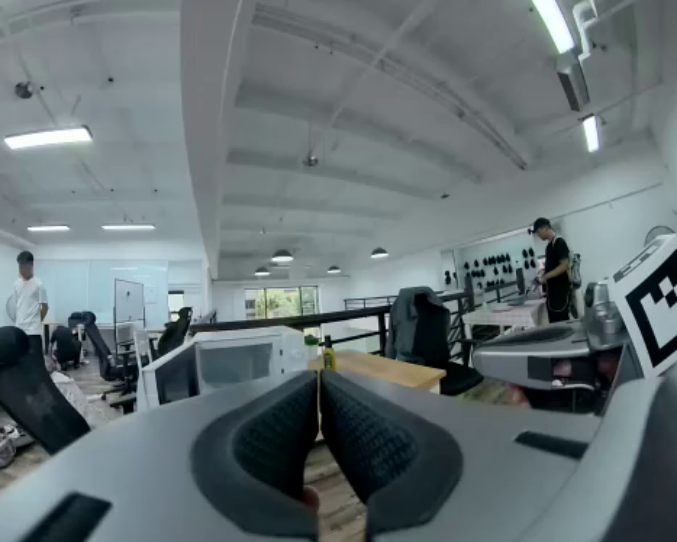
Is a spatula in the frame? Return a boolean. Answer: false
Can you see a microwave? Return a boolean. Answer: true
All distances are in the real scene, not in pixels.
What distance is there between the spot at pixel x=142, y=139 and the spot at pixel x=471, y=192? Answer: It comes to 8.05 m.
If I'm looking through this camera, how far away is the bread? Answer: I can't find the bread in this picture.
